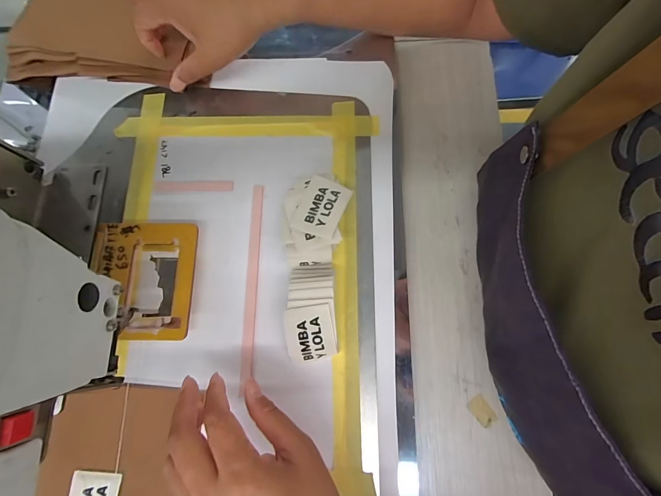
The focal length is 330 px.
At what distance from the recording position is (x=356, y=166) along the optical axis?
332mm

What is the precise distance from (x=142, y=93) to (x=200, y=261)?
21.1 centimetres

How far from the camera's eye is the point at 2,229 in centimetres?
14.6

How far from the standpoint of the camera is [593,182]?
19.2 cm

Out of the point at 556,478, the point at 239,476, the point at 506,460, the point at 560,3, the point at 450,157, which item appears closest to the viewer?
the point at 239,476

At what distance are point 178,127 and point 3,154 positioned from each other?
14.5 centimetres

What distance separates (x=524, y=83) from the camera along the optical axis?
2.033 ft

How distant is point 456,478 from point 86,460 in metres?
0.317

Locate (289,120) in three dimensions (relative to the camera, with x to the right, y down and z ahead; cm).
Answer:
(-4.3, -13.6, 34.7)

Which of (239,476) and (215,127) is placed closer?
(239,476)

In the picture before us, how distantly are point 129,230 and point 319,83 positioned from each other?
0.248 m

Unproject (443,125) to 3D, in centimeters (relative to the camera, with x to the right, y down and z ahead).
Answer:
(12.3, -13.4, 35.4)

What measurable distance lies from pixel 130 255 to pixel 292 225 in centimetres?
15.3

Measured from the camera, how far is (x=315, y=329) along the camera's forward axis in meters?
0.273

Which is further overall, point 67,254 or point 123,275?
point 123,275

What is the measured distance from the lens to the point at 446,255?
32.8cm

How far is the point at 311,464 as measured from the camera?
0.216m

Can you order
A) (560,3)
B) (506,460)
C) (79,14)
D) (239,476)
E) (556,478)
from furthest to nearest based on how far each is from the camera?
(79,14) > (506,460) > (560,3) > (556,478) > (239,476)

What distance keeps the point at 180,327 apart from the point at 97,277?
0.091 m

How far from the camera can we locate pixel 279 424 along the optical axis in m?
0.225

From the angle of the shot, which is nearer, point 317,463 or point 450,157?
point 317,463

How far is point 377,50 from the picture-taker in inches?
14.34

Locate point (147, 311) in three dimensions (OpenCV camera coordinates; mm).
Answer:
(-174, 61, 309)
